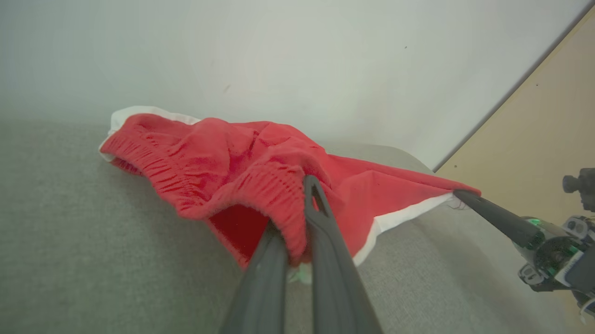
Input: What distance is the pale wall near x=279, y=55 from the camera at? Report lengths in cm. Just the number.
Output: 38.5
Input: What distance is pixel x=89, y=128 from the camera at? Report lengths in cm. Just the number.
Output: 18.8
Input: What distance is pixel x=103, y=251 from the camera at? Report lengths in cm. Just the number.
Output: 12.0
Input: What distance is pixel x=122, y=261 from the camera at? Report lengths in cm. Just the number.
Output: 12.2
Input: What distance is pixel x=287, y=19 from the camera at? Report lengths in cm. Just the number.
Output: 35.0
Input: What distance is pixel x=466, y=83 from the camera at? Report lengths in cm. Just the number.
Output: 72.1
